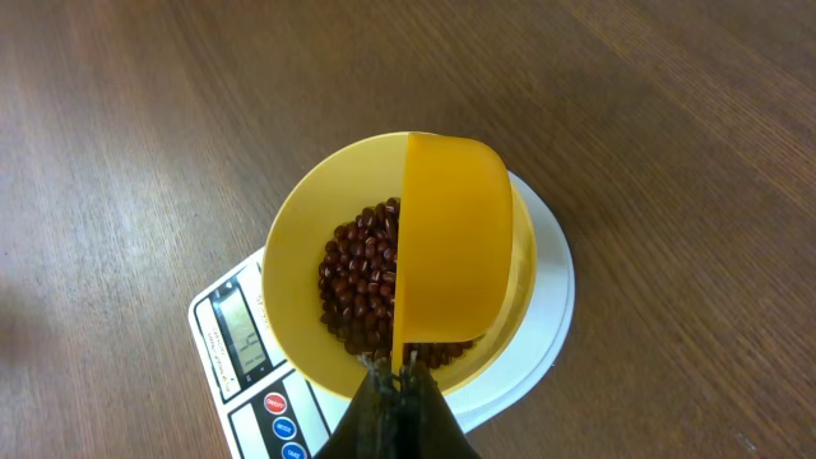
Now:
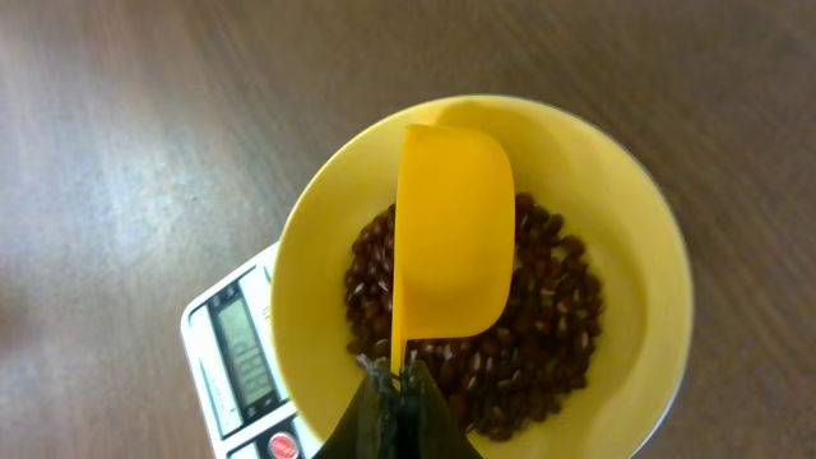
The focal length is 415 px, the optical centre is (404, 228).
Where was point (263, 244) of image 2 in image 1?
[254, 248]
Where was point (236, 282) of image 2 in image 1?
[234, 277]
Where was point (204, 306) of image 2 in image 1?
[207, 299]
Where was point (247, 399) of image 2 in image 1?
[245, 369]
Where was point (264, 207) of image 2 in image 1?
[256, 219]
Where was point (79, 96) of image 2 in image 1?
[91, 132]
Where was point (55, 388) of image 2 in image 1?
[73, 379]
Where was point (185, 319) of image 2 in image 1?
[191, 310]
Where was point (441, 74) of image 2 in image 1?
[397, 111]
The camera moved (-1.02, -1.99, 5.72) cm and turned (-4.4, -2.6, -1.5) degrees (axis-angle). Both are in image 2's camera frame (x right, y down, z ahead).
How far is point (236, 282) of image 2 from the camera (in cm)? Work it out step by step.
In image 1: (234, 277)
Lens distortion: small
With the camera's turn undone = (234, 277) rotated by (4.4, 2.6, 1.5) degrees = (256, 240)
Shift in y = 240 − 282 = -42 px
Pixels from centre = 240 − 228 = 12 px
Depth = (focal length × move down − pixels from centre × move ahead) ÷ shift = (415 × (-1.99) − 12 × 5.72) ÷ (-42) = (-825.85 − 68.64) ÷ (-42) = -894.49 ÷ (-42) = 21.3 cm
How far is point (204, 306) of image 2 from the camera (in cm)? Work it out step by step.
In image 1: (207, 299)
Lens distortion: small
With the camera's turn undone = (207, 299) rotated by (4.4, 2.6, 1.5) degrees = (230, 261)
Shift in y = 261 − 306 = -45 px
Pixels from centre = 261 − 228 = 33 px
Depth = (focal length × move down − pixels from centre × move ahead) ÷ shift = (415 × (-1.99) − 33 × 5.72) ÷ (-45) = (-825.85 − 188.76) ÷ (-45) = -1014.61 ÷ (-45) = 22.5 cm
